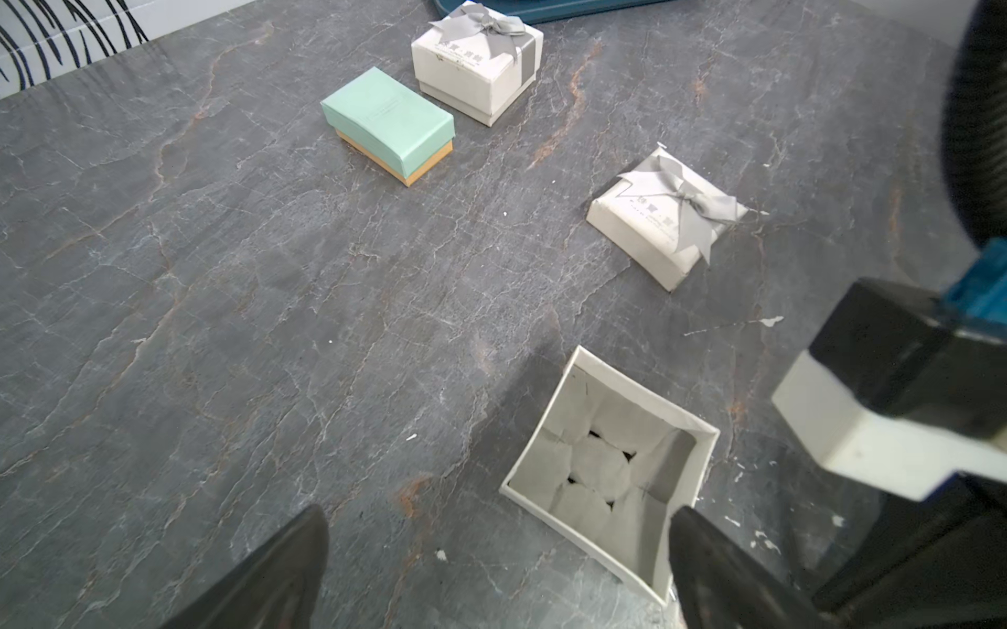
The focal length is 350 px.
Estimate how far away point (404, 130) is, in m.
0.24
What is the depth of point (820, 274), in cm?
23.9
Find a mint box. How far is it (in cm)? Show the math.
Location: (388, 122)
Edges: (342, 87), (440, 159)
Size in the image = sqrt((440 - 342)**2 + (159 - 87)**2) = 122 px
True size ~ 8.3 cm
Depth = focal length * true size / size in the image = 350 * 8.3 / 122 = 23.8 cm
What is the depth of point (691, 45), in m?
0.34
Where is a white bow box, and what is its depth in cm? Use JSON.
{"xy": [476, 59], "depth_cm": 25.8}
